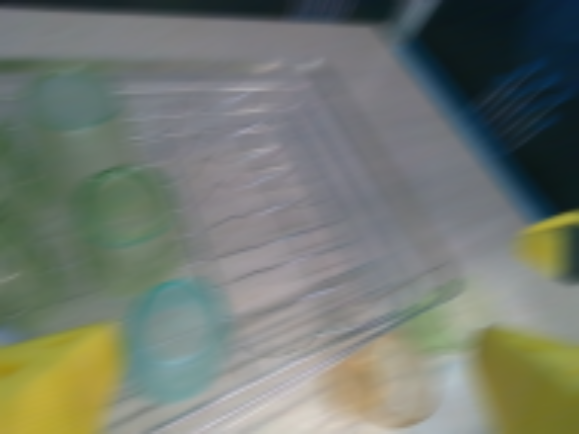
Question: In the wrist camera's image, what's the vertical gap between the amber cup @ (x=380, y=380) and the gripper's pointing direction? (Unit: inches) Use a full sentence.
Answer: To bring the jaws onto the amber cup @ (x=380, y=380) vertically in the wrist view, the gripper should travel 9.4 inches down.

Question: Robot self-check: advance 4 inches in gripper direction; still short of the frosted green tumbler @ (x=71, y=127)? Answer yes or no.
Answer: Yes.

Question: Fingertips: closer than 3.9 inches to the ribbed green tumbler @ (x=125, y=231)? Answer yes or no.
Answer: No.

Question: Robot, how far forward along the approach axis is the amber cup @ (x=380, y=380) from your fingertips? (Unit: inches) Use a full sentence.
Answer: Measured along the approach axis, the fingertips are short of the amber cup @ (x=380, y=380) by 6.9 inches.

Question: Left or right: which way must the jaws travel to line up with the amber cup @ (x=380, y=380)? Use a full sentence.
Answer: To bring the tool in line with the amber cup @ (x=380, y=380), nudge it right.

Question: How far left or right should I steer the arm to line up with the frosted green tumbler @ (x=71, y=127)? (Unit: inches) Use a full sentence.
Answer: Measured sideways from the fingers, the position of the frosted green tumbler @ (x=71, y=127) is 5.9 inches left.

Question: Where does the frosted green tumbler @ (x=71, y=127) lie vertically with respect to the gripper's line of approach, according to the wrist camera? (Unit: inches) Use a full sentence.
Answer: In the wrist camera image, the vertical offset of the frosted green tumbler @ (x=71, y=127) from the gripper's pointing line is 0.8 inches up.

